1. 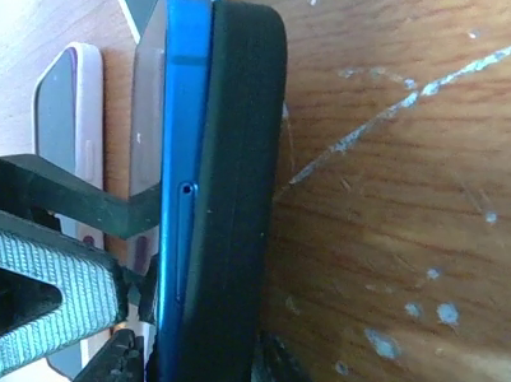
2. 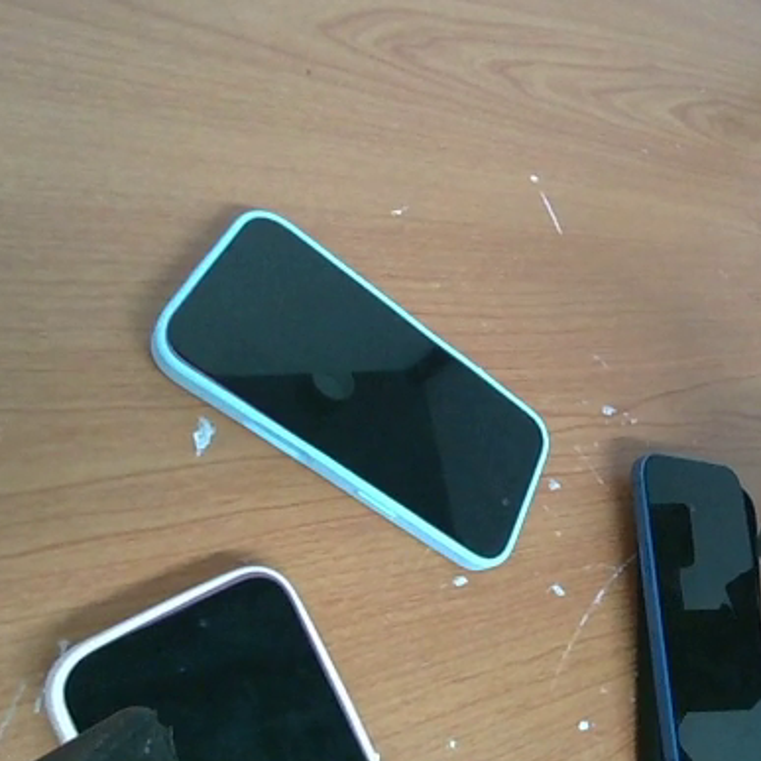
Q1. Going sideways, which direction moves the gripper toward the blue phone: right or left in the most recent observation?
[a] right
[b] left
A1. a

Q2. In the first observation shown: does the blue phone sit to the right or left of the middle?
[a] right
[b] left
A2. b

